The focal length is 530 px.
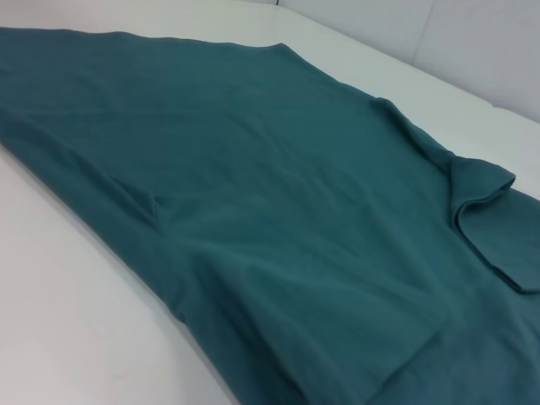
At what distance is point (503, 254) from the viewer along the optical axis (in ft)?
1.423

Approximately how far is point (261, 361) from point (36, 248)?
0.149 m

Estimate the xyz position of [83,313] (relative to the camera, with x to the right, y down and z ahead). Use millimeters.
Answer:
(-97, 57, 275)

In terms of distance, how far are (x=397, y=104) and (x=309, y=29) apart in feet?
1.243

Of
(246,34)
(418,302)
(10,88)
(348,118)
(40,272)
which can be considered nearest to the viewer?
(40,272)

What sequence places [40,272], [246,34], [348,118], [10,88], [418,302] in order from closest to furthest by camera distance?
1. [40,272]
2. [418,302]
3. [10,88]
4. [348,118]
5. [246,34]

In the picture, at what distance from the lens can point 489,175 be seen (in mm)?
517

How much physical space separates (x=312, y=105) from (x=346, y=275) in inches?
13.64

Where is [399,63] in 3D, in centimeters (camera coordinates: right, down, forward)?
(24.6, -26.3, 101.4)

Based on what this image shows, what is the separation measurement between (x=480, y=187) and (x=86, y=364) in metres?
0.393

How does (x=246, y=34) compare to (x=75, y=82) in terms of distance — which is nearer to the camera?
(x=75, y=82)

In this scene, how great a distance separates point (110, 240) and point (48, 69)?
29.4 cm

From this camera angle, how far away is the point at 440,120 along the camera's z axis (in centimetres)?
75.8

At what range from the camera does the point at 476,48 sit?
939mm

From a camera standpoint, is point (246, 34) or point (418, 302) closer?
point (418, 302)

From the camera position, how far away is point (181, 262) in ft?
1.034

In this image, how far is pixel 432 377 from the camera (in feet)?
0.952

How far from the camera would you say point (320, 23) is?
1161 millimetres

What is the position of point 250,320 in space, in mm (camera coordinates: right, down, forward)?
(-10, 62, 281)

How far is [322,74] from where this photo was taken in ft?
2.544

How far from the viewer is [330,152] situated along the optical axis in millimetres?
538

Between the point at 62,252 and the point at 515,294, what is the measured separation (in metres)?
0.310

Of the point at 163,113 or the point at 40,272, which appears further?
the point at 163,113
